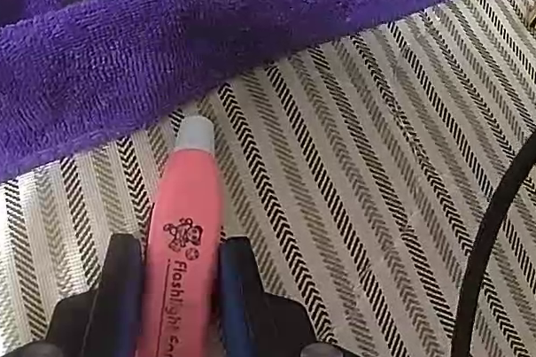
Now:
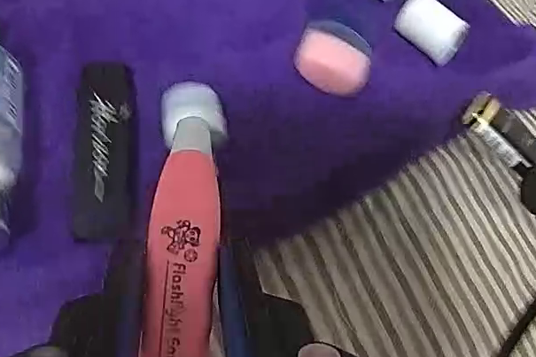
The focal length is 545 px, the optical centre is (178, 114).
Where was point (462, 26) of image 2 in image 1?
out of view
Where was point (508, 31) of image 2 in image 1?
out of view
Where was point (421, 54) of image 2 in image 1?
out of view
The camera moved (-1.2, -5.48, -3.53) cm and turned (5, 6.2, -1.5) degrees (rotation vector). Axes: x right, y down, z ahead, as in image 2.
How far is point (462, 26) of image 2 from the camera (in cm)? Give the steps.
In image 1: out of view, so can't triangulate
Depth by eye ≈ 26.1 cm
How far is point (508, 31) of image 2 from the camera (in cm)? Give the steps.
In image 1: out of view, so can't triangulate
Depth by eye ≈ 26.1 cm
